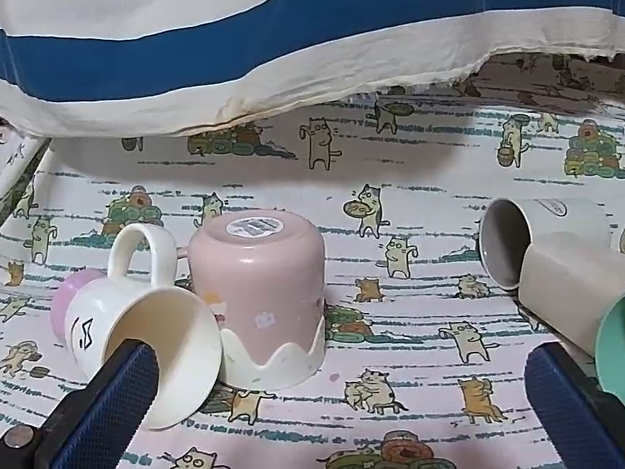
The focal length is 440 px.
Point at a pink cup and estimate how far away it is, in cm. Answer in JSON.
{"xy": [255, 263], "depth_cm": 22.6}
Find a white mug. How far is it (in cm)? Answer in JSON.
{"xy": [113, 308], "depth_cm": 18.8}
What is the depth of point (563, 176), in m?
0.42
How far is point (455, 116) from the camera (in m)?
0.41
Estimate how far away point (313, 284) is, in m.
0.25
